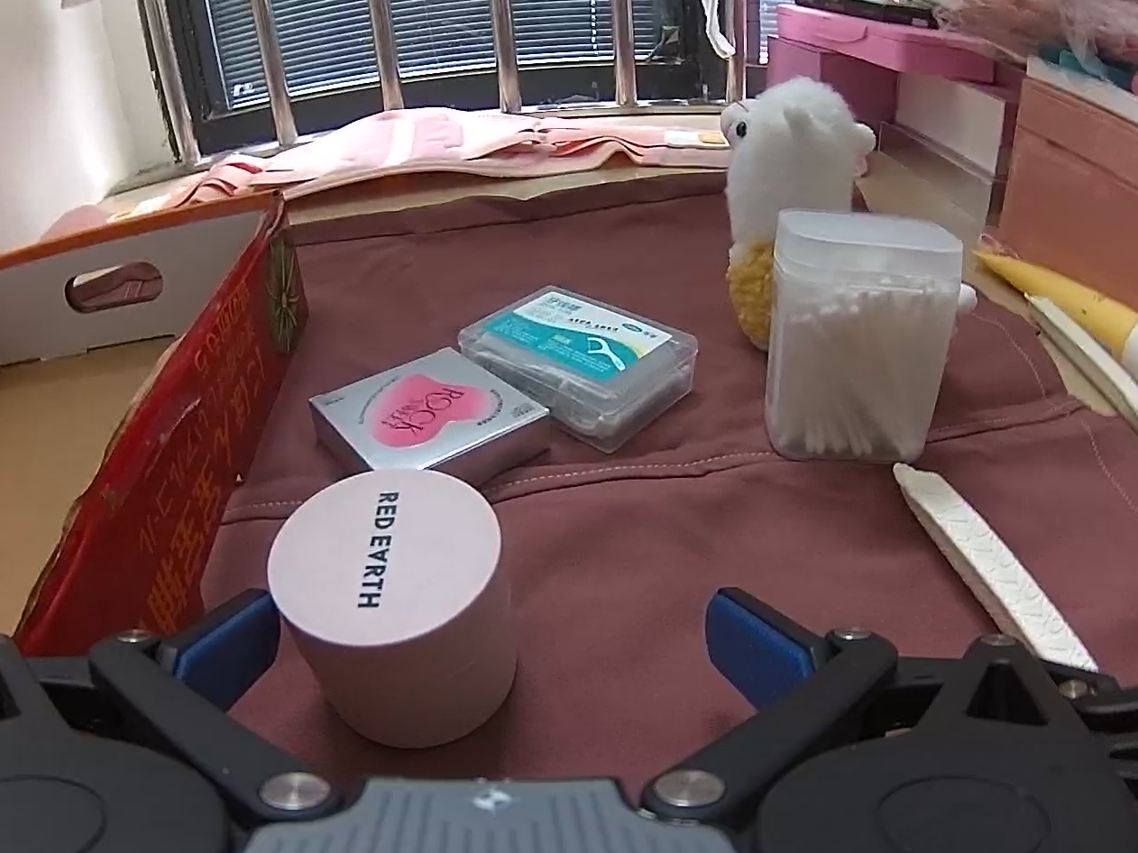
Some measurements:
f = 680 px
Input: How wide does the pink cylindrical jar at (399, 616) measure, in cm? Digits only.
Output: 5.0
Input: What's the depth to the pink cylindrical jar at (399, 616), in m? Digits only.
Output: 0.136
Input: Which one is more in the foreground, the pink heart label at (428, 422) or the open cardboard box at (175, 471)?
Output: open cardboard box
